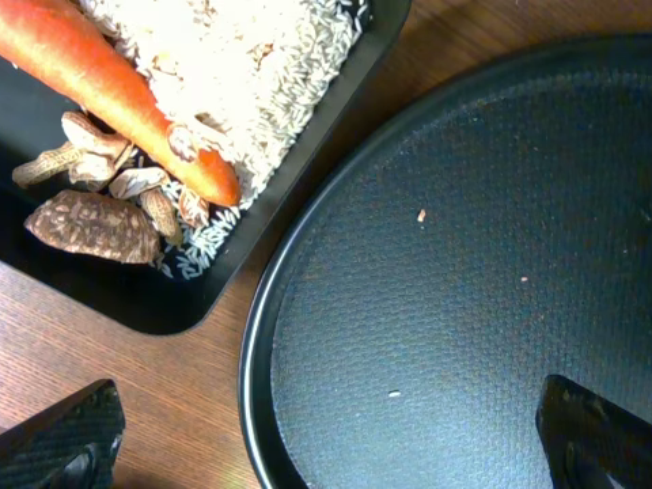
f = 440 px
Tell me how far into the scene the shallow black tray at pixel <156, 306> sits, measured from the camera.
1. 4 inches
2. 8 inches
2
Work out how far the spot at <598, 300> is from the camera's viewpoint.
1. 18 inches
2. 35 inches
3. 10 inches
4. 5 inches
3
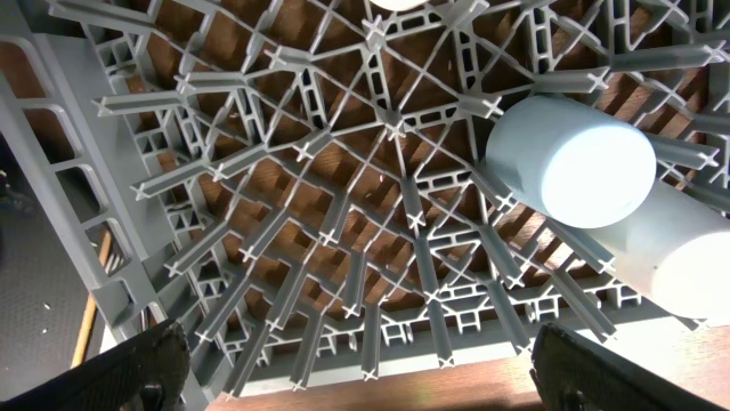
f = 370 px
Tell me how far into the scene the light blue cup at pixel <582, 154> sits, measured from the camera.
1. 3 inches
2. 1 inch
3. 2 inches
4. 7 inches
4
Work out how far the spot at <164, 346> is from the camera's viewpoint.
3 inches
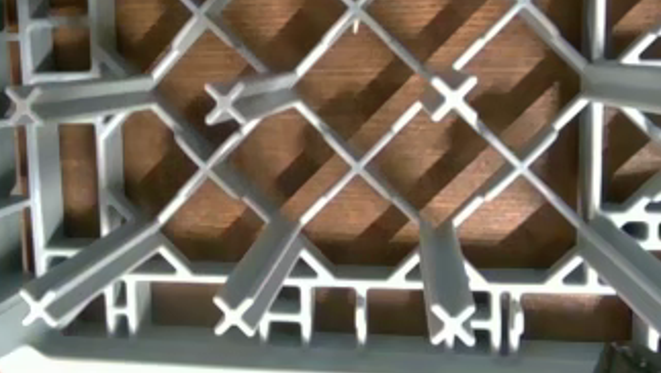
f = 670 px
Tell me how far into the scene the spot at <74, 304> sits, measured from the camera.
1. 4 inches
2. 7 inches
2
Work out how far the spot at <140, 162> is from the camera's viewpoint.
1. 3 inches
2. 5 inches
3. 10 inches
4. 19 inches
3
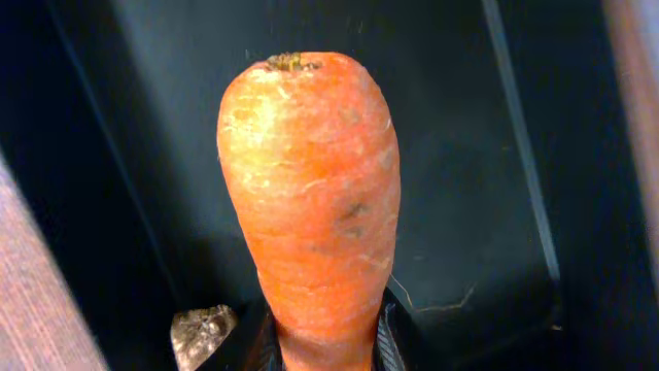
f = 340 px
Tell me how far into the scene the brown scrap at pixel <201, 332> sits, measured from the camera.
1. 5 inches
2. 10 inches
1
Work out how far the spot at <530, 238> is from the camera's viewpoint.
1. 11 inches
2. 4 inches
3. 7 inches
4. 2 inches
3
